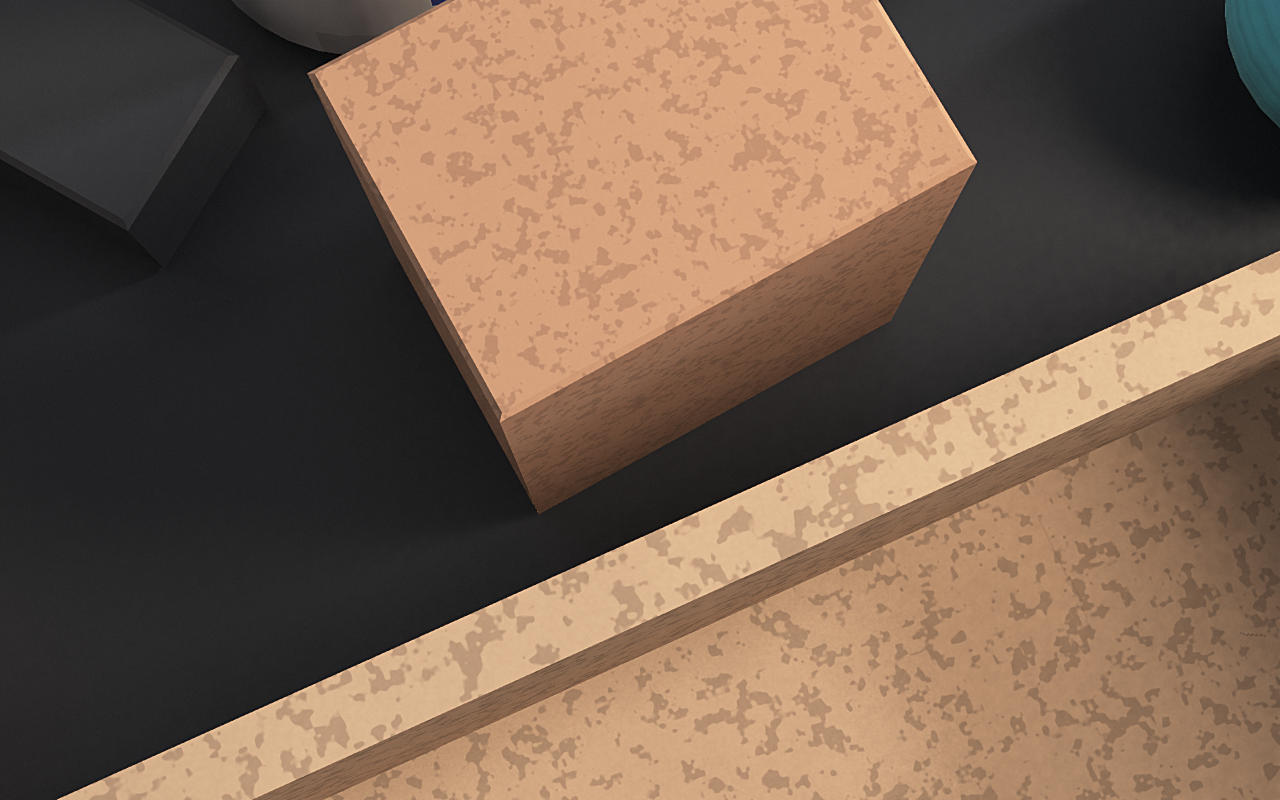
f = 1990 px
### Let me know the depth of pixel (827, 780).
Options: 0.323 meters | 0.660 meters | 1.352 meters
0.323 meters

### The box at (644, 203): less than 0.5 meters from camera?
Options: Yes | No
Yes

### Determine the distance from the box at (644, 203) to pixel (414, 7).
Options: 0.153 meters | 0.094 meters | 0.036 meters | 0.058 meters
0.094 meters

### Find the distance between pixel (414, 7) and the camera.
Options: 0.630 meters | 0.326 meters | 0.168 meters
0.326 meters

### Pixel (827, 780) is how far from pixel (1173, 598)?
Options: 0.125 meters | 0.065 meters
0.065 meters

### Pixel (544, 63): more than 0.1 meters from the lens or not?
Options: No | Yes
Yes

